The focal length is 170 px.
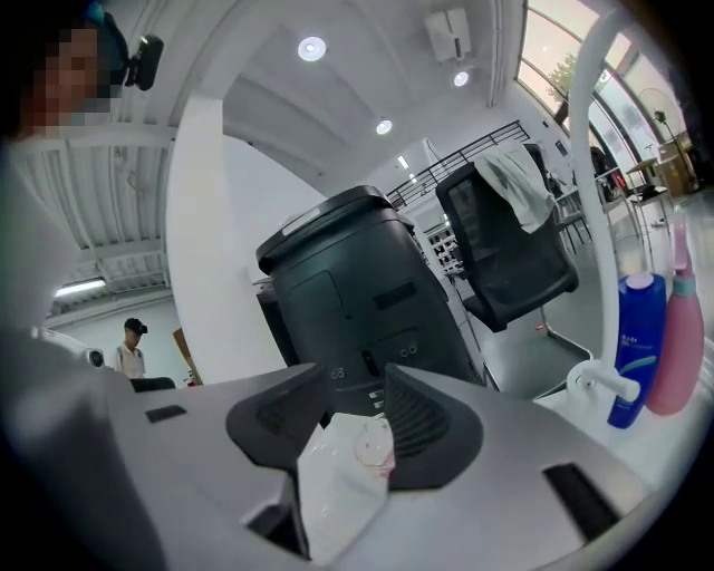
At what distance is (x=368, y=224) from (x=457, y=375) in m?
0.54

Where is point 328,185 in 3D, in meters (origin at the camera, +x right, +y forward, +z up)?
(-1.150, 5.951, 3.674)

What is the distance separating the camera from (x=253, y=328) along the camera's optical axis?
0.46 metres

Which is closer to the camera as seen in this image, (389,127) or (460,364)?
(460,364)

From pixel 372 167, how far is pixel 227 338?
6.86 metres

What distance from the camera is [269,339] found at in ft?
1.59

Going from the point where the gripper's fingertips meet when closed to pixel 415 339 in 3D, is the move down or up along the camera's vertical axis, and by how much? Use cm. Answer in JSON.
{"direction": "down", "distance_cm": 11.2}

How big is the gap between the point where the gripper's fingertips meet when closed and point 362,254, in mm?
391

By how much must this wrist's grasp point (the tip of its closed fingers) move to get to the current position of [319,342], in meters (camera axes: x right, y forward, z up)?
(-0.114, 0.394, -0.142)

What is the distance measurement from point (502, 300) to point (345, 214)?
639 mm

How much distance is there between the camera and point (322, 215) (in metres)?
0.44

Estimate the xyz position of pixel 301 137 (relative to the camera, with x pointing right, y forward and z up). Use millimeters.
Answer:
(-1620, 3832, 4102)

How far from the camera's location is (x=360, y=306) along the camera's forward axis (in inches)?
18.45

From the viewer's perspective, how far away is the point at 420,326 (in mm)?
446

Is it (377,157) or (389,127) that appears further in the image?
(377,157)

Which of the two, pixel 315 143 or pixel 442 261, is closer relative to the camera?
pixel 315 143

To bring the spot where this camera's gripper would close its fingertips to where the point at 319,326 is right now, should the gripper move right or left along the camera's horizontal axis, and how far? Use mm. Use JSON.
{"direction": "left", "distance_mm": 111}

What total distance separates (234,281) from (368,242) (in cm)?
43.7

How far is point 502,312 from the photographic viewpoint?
0.51 metres

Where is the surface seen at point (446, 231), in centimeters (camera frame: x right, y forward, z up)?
(331.4, 575.8, 184.9)

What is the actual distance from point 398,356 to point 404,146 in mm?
6915

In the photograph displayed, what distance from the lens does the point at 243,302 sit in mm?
466

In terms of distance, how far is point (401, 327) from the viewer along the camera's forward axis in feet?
1.48

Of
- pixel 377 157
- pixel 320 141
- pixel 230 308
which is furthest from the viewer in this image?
pixel 377 157

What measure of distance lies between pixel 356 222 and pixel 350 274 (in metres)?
0.16

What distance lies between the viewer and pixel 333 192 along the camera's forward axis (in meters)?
6.28

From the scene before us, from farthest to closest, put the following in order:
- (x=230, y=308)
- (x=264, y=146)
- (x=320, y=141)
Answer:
(x=320, y=141)
(x=264, y=146)
(x=230, y=308)
